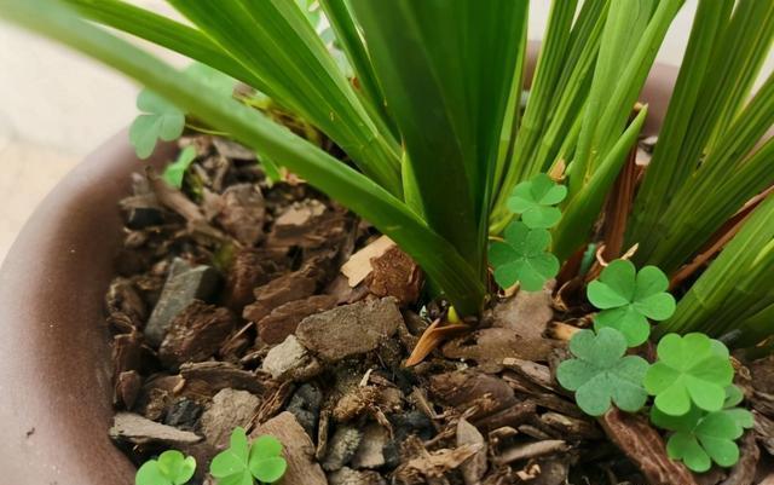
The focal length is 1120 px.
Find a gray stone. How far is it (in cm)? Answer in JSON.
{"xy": [350, 329], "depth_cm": 36.2}
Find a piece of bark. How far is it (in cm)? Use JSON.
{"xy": [496, 347], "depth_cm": 35.2}
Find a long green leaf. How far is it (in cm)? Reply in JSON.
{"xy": [594, 194], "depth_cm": 34.0}
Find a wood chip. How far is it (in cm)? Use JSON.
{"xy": [148, 431], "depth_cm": 35.7}
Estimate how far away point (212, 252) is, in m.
0.44
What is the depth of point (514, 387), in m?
0.34
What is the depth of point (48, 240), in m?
0.40
